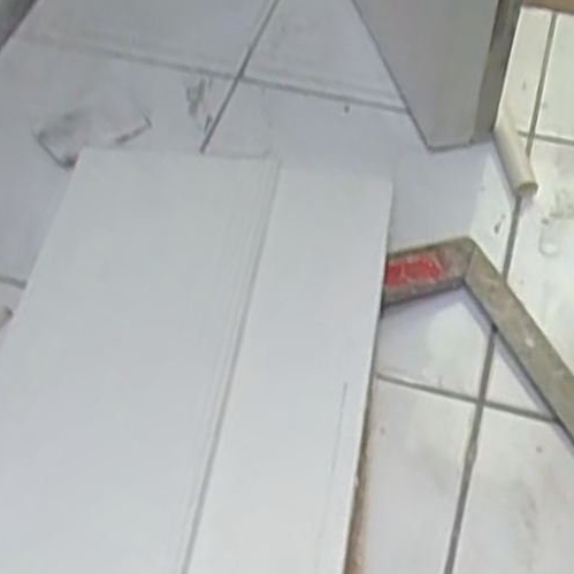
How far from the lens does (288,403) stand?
2.053ft

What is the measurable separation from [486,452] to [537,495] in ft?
0.15

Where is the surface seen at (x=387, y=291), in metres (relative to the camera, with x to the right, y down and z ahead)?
(0.080, 0.003, 0.726)

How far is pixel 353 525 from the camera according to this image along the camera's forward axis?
2.027 feet

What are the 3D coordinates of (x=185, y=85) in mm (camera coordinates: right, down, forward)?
(-101, -201, 897)

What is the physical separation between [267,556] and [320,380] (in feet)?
0.41

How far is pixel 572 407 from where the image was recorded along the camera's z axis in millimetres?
687

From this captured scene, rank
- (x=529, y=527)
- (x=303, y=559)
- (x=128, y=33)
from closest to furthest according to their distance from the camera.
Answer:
(x=303, y=559)
(x=529, y=527)
(x=128, y=33)

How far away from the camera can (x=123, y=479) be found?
66.0 centimetres

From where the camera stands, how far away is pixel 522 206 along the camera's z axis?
80.1 centimetres

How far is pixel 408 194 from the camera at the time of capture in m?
0.81

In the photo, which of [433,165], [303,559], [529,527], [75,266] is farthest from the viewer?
[433,165]

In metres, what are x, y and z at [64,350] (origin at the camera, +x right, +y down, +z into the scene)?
(-0.170, 0.048, 0.699)

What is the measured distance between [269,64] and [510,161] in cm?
25.9

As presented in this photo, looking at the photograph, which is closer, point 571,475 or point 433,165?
point 571,475

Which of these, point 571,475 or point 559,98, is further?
point 559,98

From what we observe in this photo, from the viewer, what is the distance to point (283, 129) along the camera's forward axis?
2.864 feet

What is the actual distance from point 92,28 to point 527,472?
62.2 cm

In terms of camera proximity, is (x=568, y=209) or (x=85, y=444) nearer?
(x=85, y=444)

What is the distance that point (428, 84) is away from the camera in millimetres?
832

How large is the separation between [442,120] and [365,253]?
211 millimetres

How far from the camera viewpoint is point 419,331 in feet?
2.36

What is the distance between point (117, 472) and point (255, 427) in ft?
0.39
